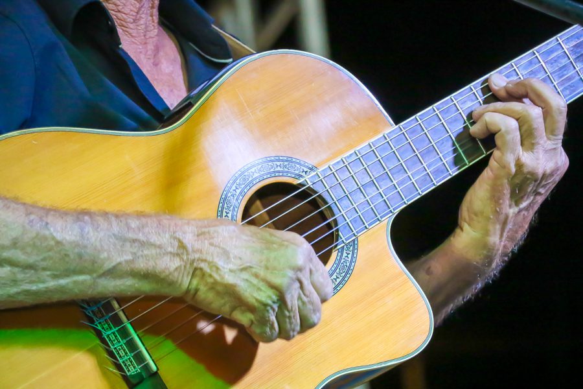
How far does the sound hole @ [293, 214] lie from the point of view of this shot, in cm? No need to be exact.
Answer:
81 cm
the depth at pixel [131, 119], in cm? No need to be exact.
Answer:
85 cm
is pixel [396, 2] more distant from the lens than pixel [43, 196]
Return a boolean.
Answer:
true
